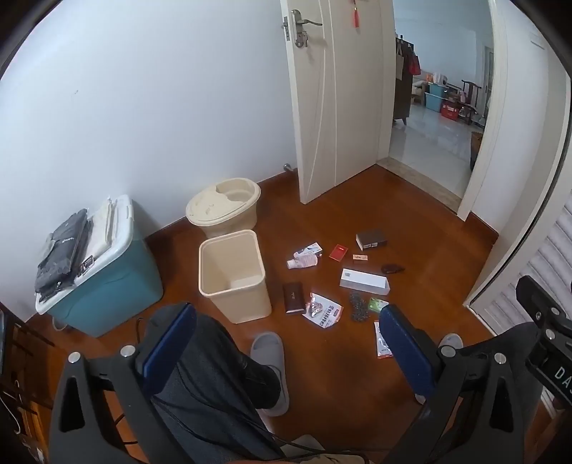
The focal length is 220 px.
Which is closer to where the photo was taken from, the point at (377, 142) or the point at (329, 166)? Tell me briefly. Answer: the point at (329, 166)
Which is closer to where the photo was taken from, the point at (261, 213) or the point at (337, 396)? Tell me briefly. Answer: the point at (337, 396)
Which is closer to where the photo was taken from, the point at (406, 243) or the point at (257, 150)? Tell me briefly. Answer: the point at (406, 243)
What's the depth of the point at (328, 359) in this frame? Answer in a sentence. Answer: Its depth is about 66.6 cm.
